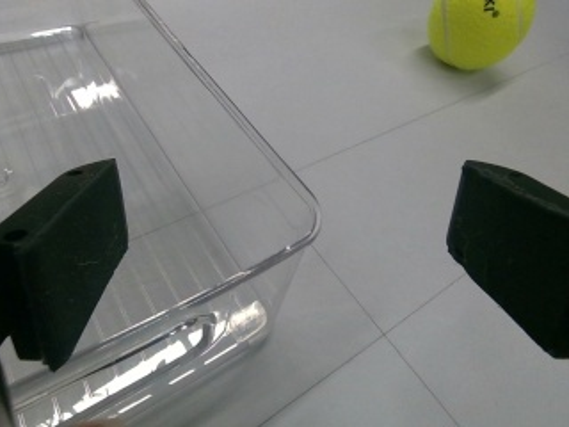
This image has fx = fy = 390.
Please give distance of the ball at column 479, row 31 from the tray at column 153, row 177. (in centimetres)
about 23 cm

Please give distance of pixel column 297, row 75 from pixel column 274, row 196. (in centimetres)
about 11 cm

Please give distance of pixel column 233, row 148 from pixel column 456, row 265. (in centimetres)
about 13 cm

Please give distance of pixel column 512, row 410 from pixel column 118, row 230. (in centimetres)
about 16 cm

Depth reading at the tray at column 153, row 177, in centimetres?
about 19 cm

between pixel column 456, row 265 and the ball at column 479, row 31 which is further from camera
the ball at column 479, row 31

Is pixel column 512, row 410 located more distant from the camera compared to pixel column 274, row 196? Reply YES or NO.
NO

